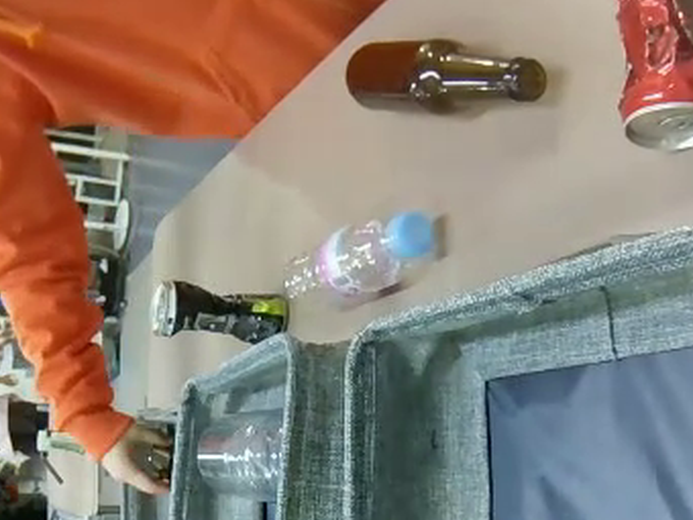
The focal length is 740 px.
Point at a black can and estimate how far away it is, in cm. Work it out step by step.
Position in the image: (219, 310)
Edge pixels: (154, 306), (288, 318)
Apparent size = √((288 − 154)² + (318 − 306)²) = 135 px
Physical size ≈ 13.3 cm
Depth = focal length × physical size / apparent size = 740 × 13.3 / 135 = 72.9 cm
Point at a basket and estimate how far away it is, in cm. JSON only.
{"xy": [588, 284], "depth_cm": 30.8}
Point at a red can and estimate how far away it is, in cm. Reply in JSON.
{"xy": [653, 33], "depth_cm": 29.9}
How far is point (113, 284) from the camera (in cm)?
509.5
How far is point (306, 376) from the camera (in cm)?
49.7
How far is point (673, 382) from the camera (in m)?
0.325
